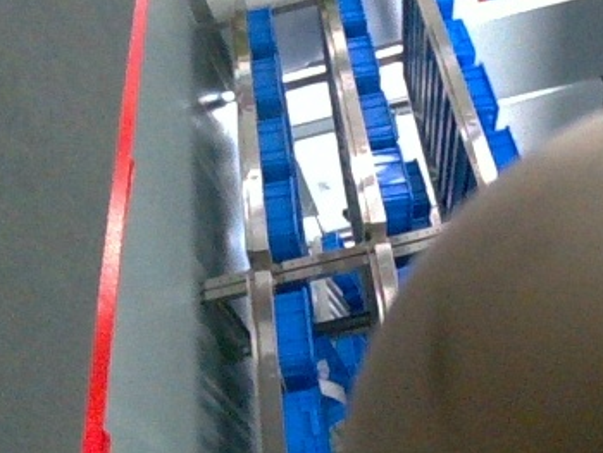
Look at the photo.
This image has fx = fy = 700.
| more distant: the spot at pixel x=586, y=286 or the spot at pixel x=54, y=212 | the spot at pixel x=54, y=212 |
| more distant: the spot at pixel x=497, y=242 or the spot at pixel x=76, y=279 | the spot at pixel x=76, y=279 |
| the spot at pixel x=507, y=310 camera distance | 7.4 cm |
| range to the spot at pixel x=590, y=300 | 6.8 cm |
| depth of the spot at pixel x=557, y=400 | 6.6 cm |
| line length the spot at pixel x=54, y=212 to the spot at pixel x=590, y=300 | 47.2 cm |
